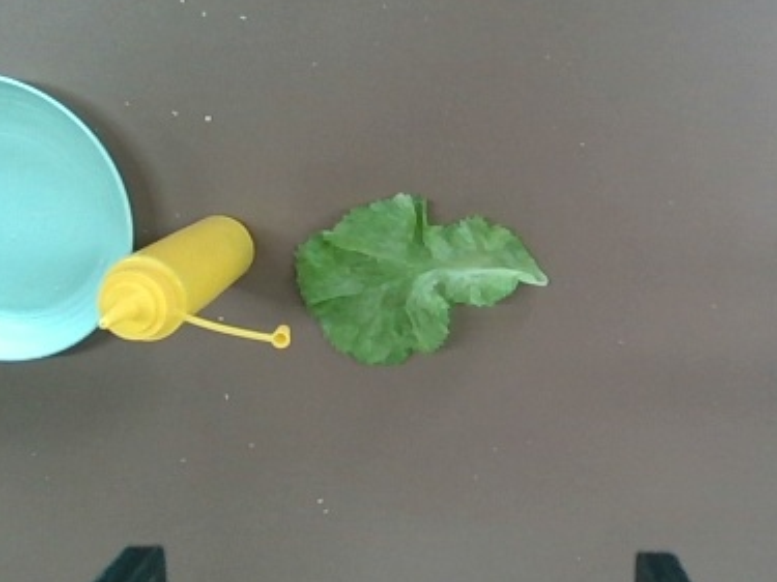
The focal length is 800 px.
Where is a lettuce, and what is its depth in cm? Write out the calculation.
Location: (384, 276)
Opposite edges: (320, 324), (491, 221)
Span in the image = √((491 − 320)² + (324 − 221)²) = 200 px
Physical span ≈ 14.0 cm
Distance from the camera = focal length × physical span / span in the image = 800 × 14.0 / 200 = 56.0 cm
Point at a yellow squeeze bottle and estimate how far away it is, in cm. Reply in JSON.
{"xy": [154, 291], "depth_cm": 41.6}
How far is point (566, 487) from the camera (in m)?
0.607
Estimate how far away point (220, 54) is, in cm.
53.0
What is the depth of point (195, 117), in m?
0.540
